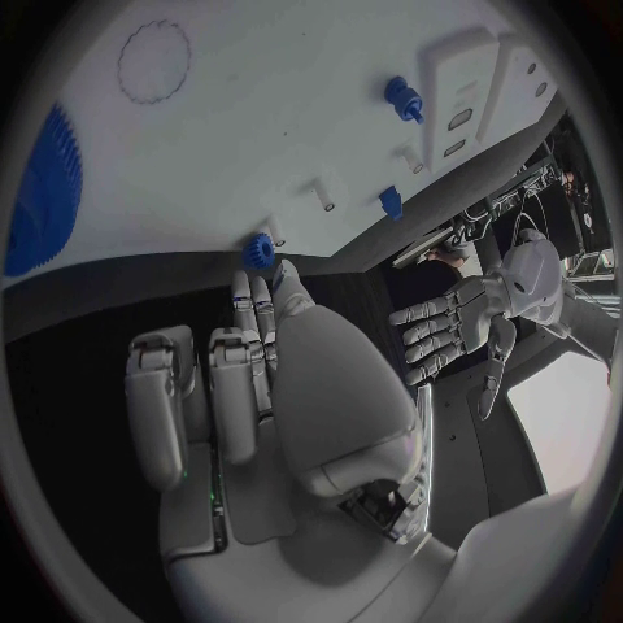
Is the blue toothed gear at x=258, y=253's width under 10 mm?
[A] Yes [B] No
B
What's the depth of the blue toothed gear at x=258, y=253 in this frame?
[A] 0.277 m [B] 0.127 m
B
